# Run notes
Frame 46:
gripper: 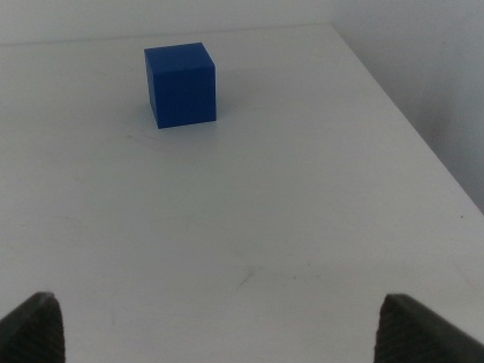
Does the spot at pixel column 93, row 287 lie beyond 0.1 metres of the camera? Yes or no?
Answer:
Yes.
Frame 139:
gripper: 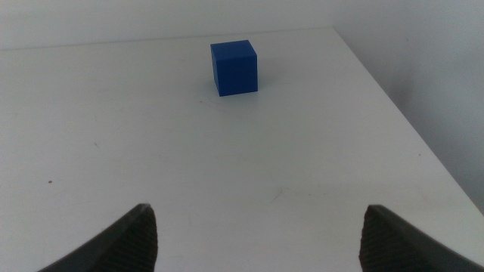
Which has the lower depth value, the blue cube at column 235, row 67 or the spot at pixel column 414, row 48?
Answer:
The blue cube at column 235, row 67, by the look of it.
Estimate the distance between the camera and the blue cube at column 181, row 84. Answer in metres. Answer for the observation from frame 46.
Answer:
About 0.423 metres.
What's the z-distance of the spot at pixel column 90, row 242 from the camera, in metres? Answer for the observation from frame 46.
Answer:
Roughly 0.328 metres.
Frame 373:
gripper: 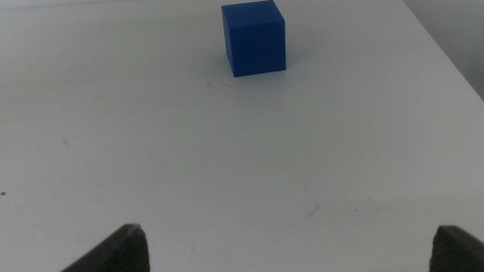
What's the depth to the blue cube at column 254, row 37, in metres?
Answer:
Maybe 0.424 metres.
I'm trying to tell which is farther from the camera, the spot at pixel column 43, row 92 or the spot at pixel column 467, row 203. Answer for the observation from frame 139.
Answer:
That would be the spot at pixel column 43, row 92.
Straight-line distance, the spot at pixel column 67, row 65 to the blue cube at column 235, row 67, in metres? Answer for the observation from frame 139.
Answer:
0.291 metres or so.
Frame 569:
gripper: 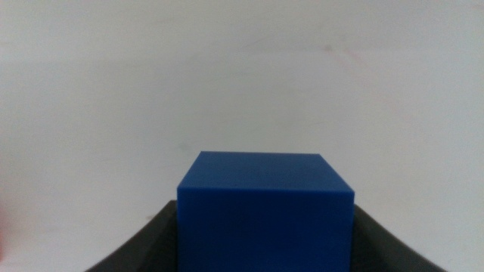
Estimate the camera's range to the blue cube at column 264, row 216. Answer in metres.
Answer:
The camera is 0.108 metres from the blue cube at column 264, row 216.
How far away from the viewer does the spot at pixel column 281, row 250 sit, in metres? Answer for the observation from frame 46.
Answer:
Somewhere near 0.325 metres.
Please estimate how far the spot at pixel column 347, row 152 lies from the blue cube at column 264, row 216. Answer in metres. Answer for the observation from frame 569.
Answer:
The distance is about 0.187 metres.
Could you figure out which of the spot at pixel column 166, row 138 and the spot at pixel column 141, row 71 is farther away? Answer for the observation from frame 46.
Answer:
The spot at pixel column 141, row 71 is deeper.
